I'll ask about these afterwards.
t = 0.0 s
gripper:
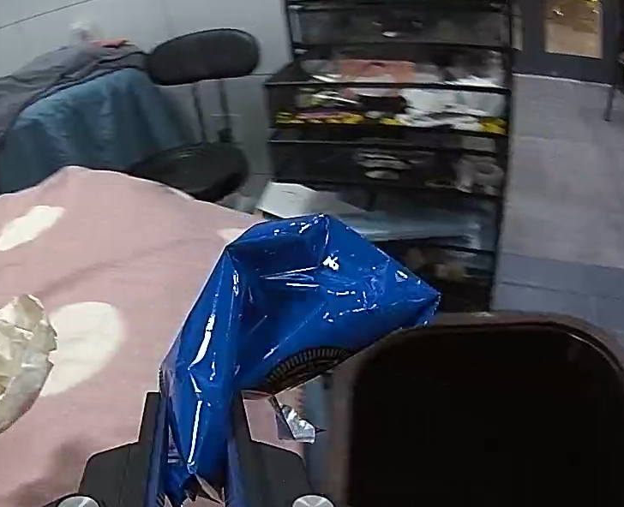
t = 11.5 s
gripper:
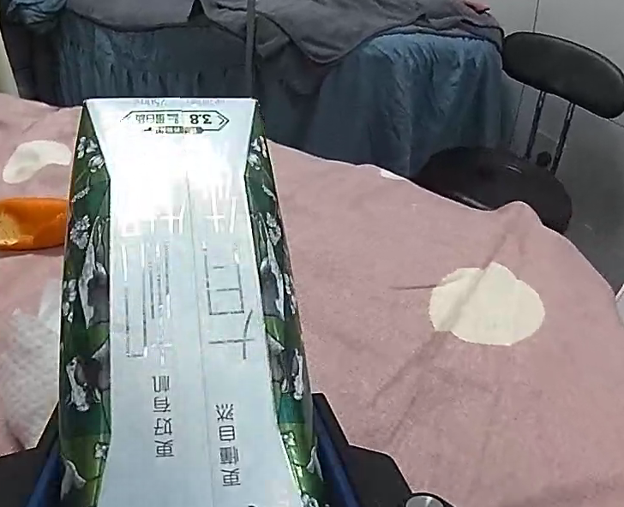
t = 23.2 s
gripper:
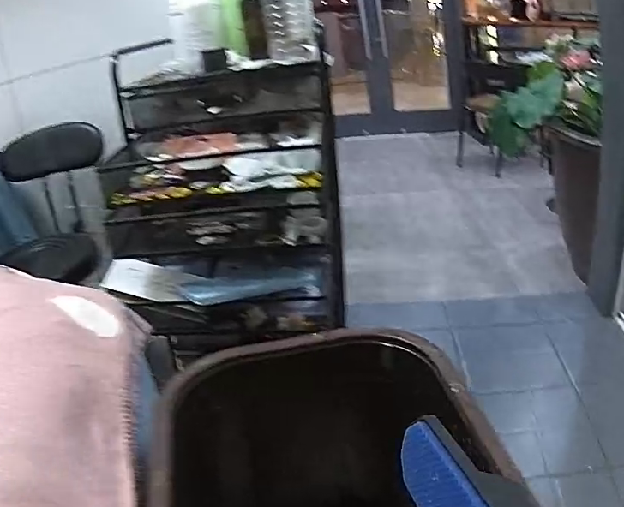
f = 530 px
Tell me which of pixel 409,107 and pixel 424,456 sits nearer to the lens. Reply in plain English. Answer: Depth-wise, of pixel 409,107 and pixel 424,456, the nearer is pixel 424,456.
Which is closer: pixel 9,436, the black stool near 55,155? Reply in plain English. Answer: Between pixel 9,436 and the black stool near 55,155, the one more in the foreground is pixel 9,436.
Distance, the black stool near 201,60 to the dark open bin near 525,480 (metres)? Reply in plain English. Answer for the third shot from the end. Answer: The black stool near 201,60 and the dark open bin near 525,480 sit about 1.18 m from each other.
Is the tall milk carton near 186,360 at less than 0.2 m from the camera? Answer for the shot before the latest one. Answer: Yes.
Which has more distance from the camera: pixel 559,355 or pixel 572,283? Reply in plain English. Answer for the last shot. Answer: Comparing how far pixel 572,283 and pixel 559,355 are from the camera, the farther is pixel 572,283.
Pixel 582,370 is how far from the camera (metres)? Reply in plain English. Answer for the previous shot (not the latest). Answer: From where the picture was taken, pixel 582,370 is about 0.24 m away.
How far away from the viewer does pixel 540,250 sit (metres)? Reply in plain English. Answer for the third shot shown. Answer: Relative to the camera, pixel 540,250 sits at a depth of 2.19 m.
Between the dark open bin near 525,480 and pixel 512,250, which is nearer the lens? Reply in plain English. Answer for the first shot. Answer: Measured from the camera, the closer of pixel 512,250 and the dark open bin near 525,480 is the dark open bin near 525,480.
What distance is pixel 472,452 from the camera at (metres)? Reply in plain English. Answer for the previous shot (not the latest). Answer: The scene depth at pixel 472,452 is 0.20 m.
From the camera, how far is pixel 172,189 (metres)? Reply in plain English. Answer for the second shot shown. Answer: Pixel 172,189 lies at roughly 0.11 m from the camera.
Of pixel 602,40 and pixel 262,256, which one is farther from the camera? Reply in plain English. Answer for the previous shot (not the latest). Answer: Comparing pixel 602,40 and pixel 262,256, the more distant object is pixel 602,40.
